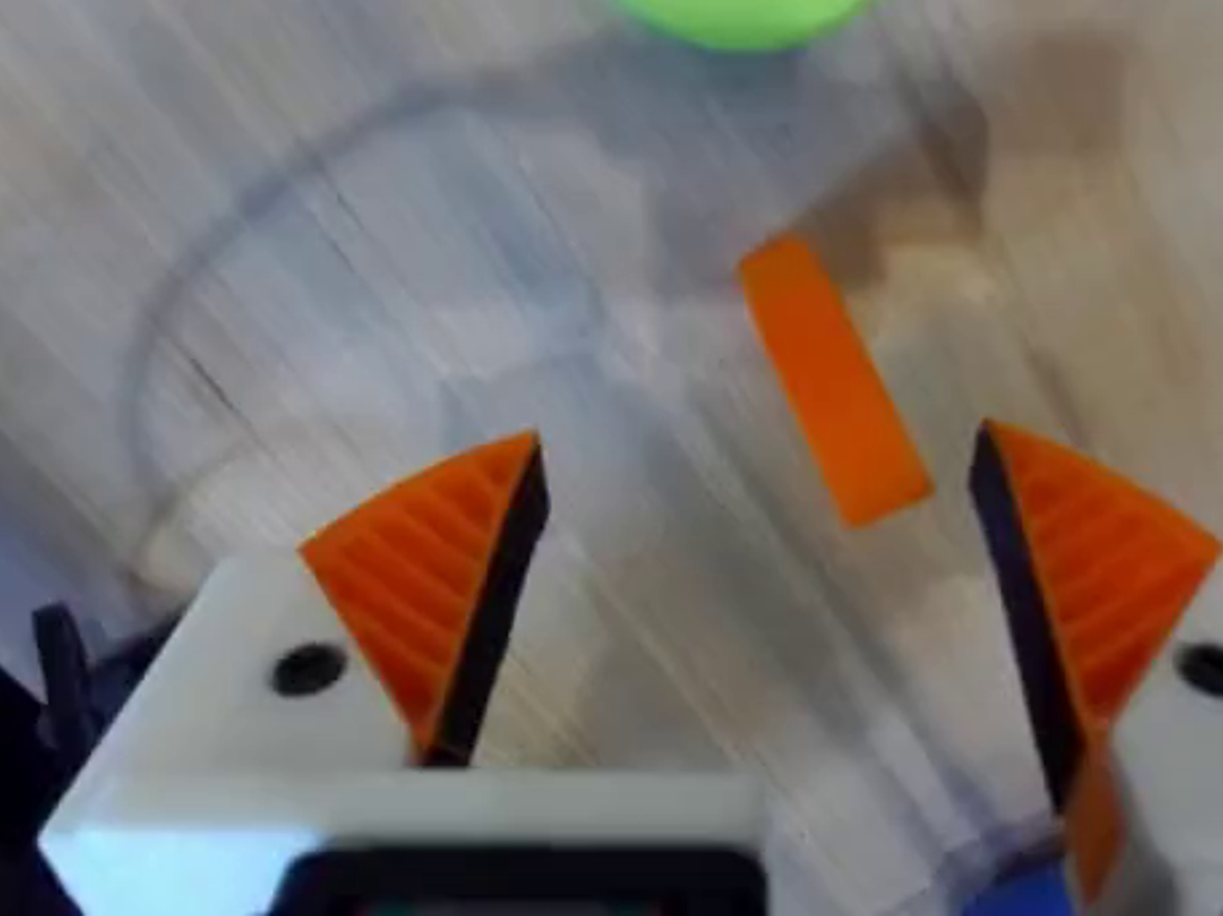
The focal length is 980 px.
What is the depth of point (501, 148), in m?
0.25
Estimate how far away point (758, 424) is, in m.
0.28
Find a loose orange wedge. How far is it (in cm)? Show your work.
Pixel: (833, 378)
Edges: (788, 399), (870, 359)
Span in pixels = √((870 - 788)² + (399 - 359)²) = 91 px
Physical span ≈ 1.9 cm
Distance from the camera = focal length × physical span / span in pixels = 980 × 1.9 / 91 = 20.5 cm
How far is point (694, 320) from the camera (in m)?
0.27
